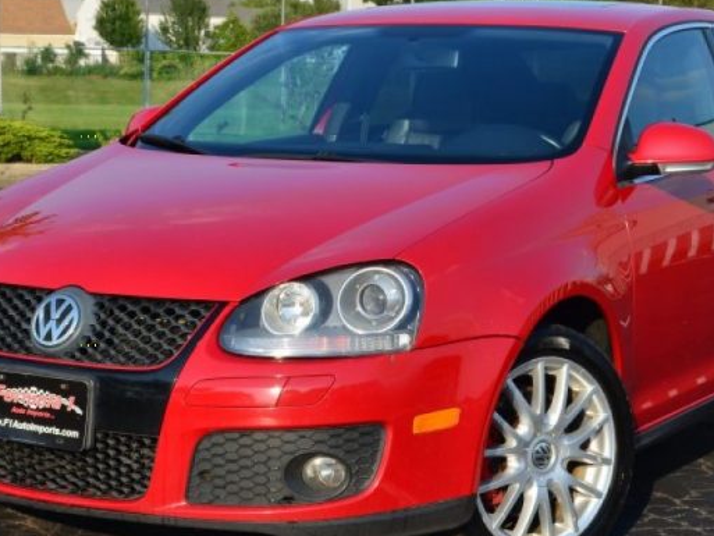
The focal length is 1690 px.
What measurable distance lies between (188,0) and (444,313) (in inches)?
931

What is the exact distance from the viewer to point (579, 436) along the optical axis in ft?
16.3

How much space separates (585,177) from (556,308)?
0.44 m

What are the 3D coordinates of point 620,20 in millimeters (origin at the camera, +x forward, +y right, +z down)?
(5897, 920, -867)

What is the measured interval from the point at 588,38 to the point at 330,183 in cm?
130

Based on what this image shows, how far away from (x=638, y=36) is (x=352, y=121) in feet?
3.36

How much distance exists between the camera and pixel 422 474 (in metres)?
4.42

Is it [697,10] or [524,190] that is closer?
[524,190]

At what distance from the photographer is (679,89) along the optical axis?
590 centimetres

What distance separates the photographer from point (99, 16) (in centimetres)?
5686

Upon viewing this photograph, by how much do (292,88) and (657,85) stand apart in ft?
4.39

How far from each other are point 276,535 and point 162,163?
4.92ft

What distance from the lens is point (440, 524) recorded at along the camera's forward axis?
14.8 feet

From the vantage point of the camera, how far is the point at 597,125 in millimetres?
5325

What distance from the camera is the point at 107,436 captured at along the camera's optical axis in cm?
441

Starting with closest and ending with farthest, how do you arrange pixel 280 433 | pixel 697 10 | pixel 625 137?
pixel 280 433
pixel 625 137
pixel 697 10

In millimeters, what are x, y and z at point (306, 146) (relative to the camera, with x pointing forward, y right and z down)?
(5517, -164, -396)

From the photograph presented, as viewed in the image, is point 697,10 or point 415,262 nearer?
point 415,262

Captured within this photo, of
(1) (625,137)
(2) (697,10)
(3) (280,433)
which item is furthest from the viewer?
(2) (697,10)

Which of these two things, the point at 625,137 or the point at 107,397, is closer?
the point at 107,397

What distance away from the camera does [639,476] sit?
616 cm

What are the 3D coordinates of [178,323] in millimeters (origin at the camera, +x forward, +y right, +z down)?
(4363, -461, 144)

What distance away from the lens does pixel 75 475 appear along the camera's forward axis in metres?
4.51
